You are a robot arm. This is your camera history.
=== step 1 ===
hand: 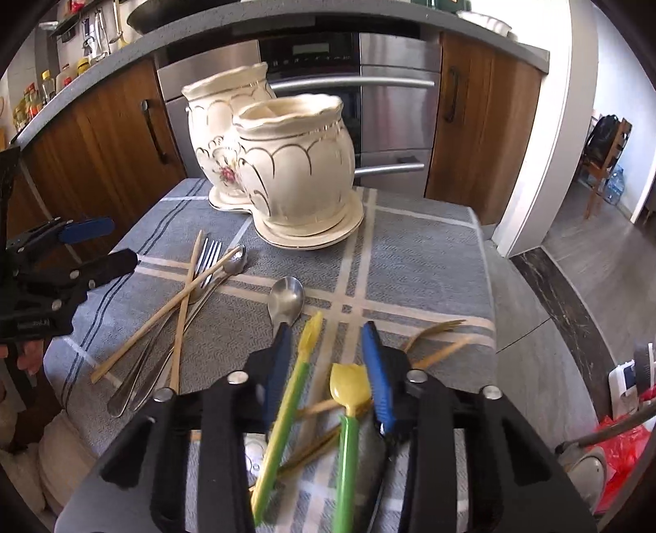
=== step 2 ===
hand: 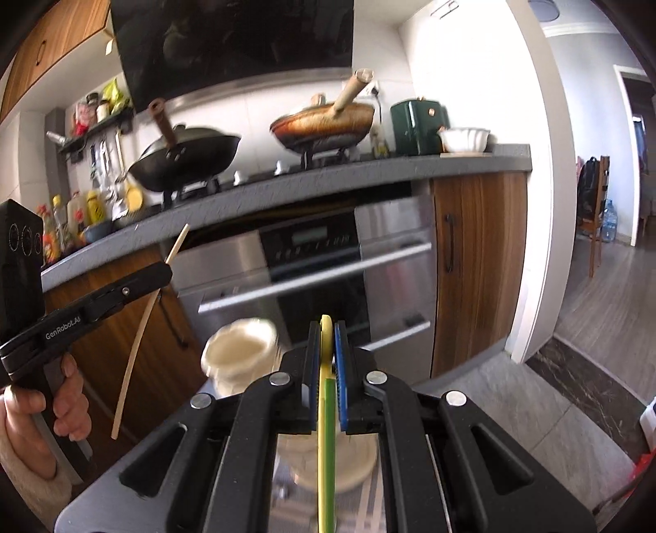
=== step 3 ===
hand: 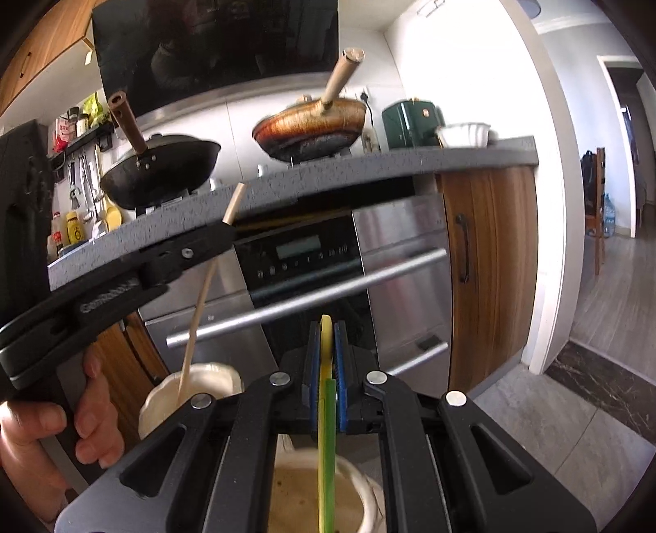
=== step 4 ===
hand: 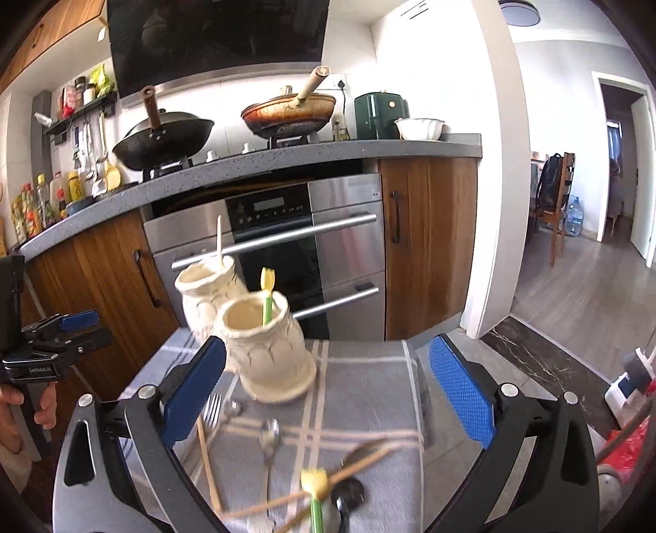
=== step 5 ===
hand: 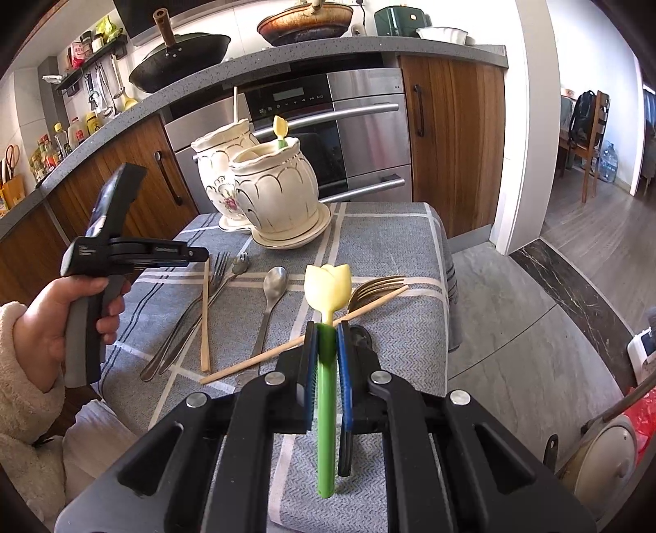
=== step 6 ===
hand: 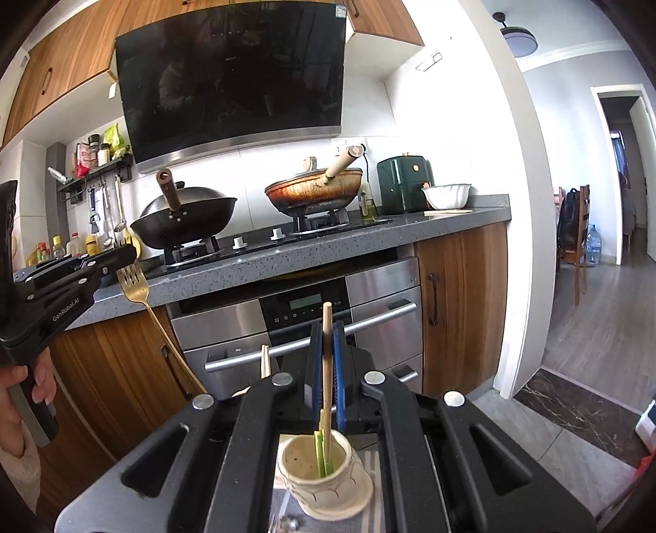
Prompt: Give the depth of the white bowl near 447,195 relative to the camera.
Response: Roughly 76.8 cm.

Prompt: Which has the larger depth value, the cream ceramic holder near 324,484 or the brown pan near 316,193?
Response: The brown pan is further away.

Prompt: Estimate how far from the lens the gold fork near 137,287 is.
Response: Roughly 17.9 cm from the viewpoint.

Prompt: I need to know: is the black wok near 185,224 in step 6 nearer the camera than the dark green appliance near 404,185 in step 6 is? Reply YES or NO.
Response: YES.

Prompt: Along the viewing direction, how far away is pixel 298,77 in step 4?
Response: Close to 89.8 cm.

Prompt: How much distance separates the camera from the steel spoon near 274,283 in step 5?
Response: It's 24.3 cm away.

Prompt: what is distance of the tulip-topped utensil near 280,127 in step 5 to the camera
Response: 25.4 cm.

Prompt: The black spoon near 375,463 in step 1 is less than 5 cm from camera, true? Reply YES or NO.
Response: NO.

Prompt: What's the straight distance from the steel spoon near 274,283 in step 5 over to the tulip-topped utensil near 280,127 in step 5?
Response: Approximately 17.7 cm.

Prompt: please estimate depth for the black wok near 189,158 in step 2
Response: Its depth is about 50.8 cm.

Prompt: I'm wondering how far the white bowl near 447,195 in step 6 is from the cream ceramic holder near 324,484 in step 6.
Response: Approximately 85.9 cm.

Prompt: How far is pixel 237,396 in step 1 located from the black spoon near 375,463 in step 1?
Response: I'd say 9.5 cm.

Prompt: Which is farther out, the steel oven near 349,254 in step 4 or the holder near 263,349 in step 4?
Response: I think the steel oven.

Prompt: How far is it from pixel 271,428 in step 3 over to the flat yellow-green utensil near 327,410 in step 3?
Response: 5.3 cm or so.

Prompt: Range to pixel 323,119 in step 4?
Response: The depth is 69.7 cm.

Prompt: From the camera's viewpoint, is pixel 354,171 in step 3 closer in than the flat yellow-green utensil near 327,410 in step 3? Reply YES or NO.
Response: NO.

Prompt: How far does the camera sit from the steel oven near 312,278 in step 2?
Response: It's 46.3 cm away.

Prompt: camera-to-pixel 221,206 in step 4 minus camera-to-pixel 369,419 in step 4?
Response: 26.2 cm.

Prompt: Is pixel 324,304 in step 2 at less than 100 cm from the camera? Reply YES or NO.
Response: YES.

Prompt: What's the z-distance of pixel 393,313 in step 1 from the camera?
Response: Pixel 393,313 in step 1 sits about 17.2 cm away.

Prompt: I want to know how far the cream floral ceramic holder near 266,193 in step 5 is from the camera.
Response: About 23.3 cm.

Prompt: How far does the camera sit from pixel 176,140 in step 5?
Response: Depth: 44.8 cm.

